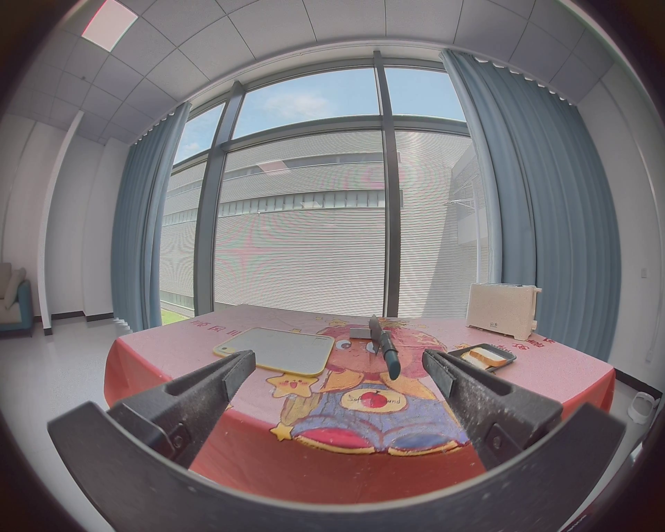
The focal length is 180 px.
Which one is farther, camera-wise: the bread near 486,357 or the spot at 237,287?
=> the spot at 237,287
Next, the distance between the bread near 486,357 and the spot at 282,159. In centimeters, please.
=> 156.7 centimeters
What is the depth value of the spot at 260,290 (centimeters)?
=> 128.9 centimeters
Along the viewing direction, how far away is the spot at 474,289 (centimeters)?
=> 53.5 centimeters
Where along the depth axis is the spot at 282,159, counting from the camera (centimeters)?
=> 124.7 centimeters
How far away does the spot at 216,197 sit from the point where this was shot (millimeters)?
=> 1400 millimeters
